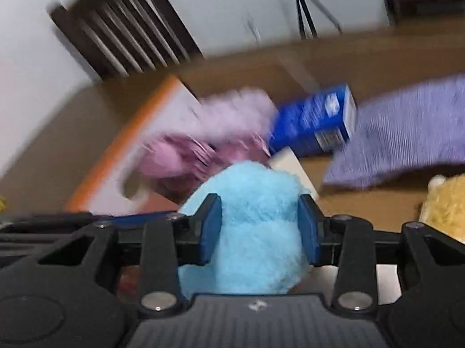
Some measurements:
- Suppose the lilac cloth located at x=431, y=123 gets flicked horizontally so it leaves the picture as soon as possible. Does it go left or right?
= right
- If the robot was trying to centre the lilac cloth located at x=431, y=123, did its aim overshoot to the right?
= no
